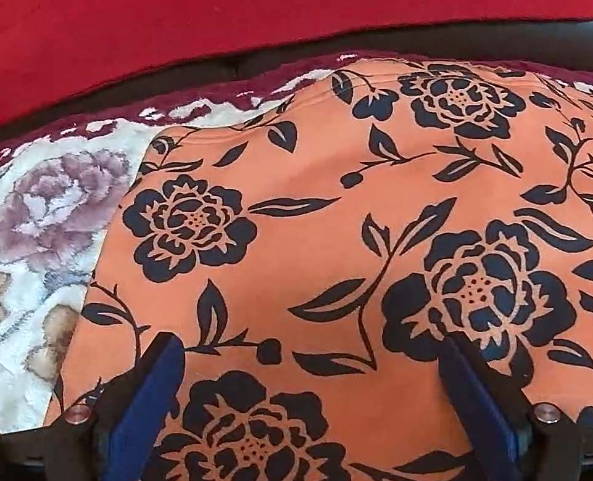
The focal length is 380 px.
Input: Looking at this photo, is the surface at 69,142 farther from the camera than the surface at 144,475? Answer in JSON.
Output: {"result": true}
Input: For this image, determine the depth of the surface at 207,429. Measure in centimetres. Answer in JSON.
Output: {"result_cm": 12.1}
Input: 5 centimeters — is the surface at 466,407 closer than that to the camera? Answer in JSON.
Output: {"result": false}
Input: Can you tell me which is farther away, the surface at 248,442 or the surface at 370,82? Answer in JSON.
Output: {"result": "surface at 370,82"}
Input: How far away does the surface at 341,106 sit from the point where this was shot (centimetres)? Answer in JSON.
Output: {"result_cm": 20.6}
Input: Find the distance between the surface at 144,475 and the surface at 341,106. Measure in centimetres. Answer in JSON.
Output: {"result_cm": 20.5}
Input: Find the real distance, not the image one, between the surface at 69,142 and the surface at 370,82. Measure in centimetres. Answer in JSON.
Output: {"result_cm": 28.2}
